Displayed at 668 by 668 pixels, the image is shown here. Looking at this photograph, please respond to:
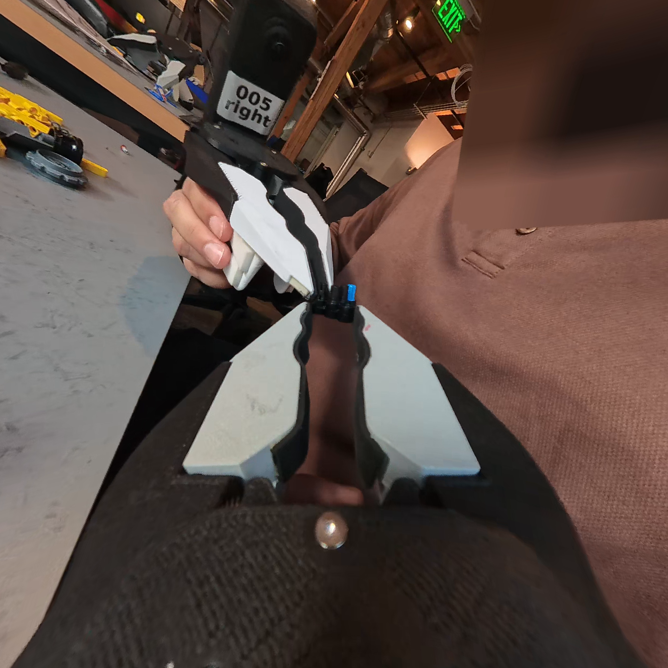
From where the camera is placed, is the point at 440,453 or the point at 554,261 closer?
the point at 440,453

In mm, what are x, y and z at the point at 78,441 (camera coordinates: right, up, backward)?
(-104, -44, -115)

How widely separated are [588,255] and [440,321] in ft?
0.29

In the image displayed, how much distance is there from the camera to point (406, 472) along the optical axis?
65mm

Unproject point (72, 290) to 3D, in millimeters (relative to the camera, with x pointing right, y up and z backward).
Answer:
(-159, 26, -170)

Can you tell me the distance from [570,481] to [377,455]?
0.395 feet

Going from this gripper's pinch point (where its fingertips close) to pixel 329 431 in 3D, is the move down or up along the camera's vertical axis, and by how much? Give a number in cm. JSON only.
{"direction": "down", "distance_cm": 8.6}

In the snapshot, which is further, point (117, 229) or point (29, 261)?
point (117, 229)

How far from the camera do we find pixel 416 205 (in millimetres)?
282

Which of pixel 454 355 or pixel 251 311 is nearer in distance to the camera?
pixel 454 355

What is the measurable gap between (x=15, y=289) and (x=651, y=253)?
1.079ft

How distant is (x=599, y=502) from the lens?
12.2 centimetres

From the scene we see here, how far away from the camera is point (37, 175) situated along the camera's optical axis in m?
0.24

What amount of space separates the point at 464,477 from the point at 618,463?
0.11 meters

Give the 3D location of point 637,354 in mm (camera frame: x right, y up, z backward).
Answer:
(140, -10, -129)

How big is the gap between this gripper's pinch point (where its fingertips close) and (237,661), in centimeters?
13.0

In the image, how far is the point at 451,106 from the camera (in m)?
4.08

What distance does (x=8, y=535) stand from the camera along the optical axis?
0.280ft

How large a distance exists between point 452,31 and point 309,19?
4417mm

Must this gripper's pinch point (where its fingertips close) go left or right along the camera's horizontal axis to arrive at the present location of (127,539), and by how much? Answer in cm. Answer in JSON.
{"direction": "left", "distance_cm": 3.8}

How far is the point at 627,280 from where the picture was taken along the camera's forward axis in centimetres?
14.4

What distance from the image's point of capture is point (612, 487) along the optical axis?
12.0 cm

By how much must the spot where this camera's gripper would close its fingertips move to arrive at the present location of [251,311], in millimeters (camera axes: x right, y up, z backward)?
(-399, 95, -1202)

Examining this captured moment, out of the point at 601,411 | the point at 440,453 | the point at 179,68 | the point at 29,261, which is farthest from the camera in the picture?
the point at 179,68

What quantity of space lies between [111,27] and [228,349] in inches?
30.46

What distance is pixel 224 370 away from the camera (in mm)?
91

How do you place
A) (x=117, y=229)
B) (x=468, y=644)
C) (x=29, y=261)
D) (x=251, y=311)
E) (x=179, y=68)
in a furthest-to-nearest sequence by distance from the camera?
(x=251, y=311), (x=179, y=68), (x=117, y=229), (x=29, y=261), (x=468, y=644)
